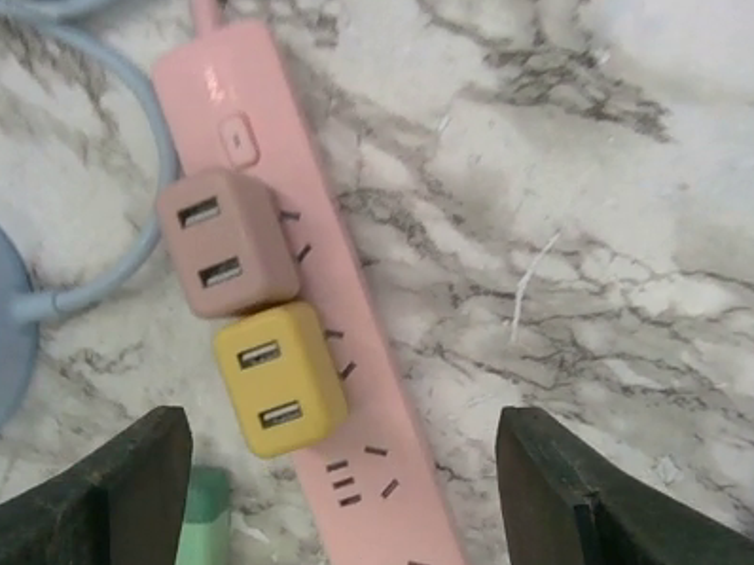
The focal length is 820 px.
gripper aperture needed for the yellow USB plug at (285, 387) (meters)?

0.031 m

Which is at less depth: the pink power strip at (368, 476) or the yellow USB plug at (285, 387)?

The yellow USB plug

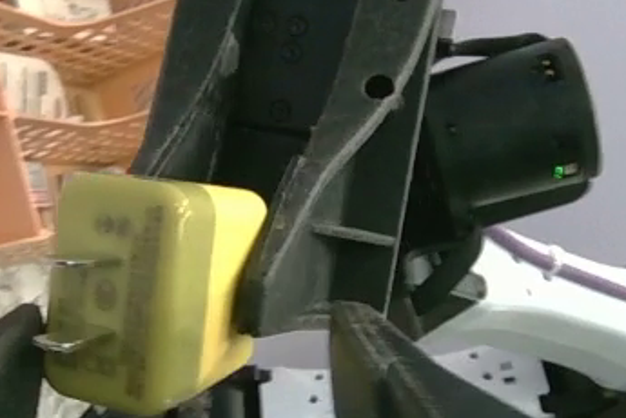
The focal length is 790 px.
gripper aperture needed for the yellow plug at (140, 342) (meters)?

0.035 m

